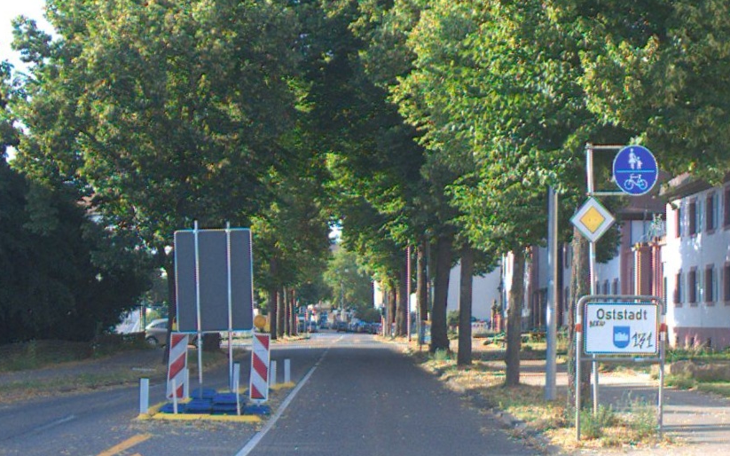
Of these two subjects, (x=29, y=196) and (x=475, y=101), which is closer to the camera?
(x=475, y=101)

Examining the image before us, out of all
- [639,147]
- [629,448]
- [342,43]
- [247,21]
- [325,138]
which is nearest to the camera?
[629,448]

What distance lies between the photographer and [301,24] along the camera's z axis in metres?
49.1

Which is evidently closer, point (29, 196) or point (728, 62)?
point (728, 62)

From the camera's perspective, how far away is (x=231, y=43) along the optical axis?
39406 millimetres

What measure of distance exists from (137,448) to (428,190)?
2993cm

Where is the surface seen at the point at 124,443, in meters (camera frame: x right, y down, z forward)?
(-2.94, 2.51, 17.45)

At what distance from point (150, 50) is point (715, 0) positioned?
25186 millimetres

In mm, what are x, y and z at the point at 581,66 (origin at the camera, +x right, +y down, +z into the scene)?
(2934, -2080, 19527)

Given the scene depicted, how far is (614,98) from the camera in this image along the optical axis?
716 inches

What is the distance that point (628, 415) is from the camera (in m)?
20.6

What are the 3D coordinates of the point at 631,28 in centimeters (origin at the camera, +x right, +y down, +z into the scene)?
(334, -238, 1815)

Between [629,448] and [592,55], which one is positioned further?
[592,55]

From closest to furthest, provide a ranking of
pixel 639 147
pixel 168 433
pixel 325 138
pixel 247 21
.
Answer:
pixel 639 147 < pixel 168 433 < pixel 247 21 < pixel 325 138

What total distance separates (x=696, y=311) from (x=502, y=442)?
158 ft

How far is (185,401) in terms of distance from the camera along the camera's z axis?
2552cm

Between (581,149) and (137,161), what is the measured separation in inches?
900

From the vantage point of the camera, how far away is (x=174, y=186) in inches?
1585

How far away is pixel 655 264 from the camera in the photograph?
243 feet

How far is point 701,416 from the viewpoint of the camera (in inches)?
816

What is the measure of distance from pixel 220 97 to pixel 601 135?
23.6m

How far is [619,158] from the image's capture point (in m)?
17.9

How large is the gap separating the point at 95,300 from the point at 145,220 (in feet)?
55.6
